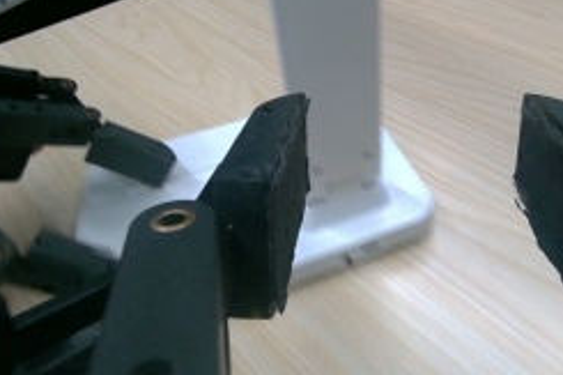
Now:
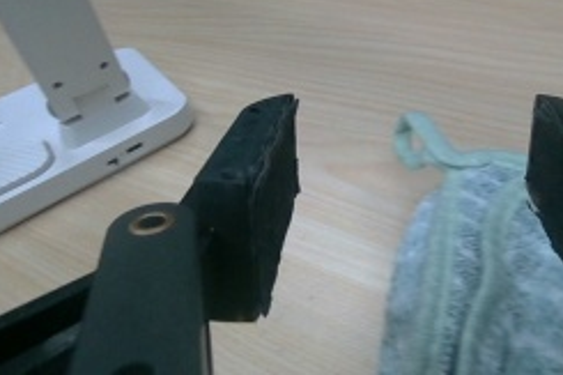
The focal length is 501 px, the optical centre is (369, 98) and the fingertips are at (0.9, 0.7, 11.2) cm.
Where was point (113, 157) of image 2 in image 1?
[347, 251]
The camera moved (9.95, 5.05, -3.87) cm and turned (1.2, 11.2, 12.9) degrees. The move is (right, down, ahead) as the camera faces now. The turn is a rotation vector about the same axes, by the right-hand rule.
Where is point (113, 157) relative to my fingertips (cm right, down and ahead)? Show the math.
Match in image 1: (347, 251)
Lens distortion: small
Without the rotation = (347, 251) rotated by (-1.2, -11.2, -12.9) degrees = (285, 278)
Shift in x = 285 - 113 = 172 px
Pixels from centre = 285 - 369 = -84 px
Depth = (focal length * move right - pixels from centre * move ahead) / shift = (501 * 9.95 - (-84) * (-3.87)) / 172 = (4984.95 - 325.08) / 172 = 4659.87 / 172 = 27.1 cm
Right of the camera = (x - centre x) * depth / focal length = (113 - 369) * 27.1 / 501 = -13.8 cm
Down from the camera = (y - centre y) * depth / focal length = (157 - 98) * 27.1 / 501 = 3.2 cm
From the fingertips = (right, down, depth) - fingertips = (-13.8, 3.2, 27.1) - (0.9, 0.7, 11.2) = (-14.7, 2.5, 15.9) cm
Between the fingers? no
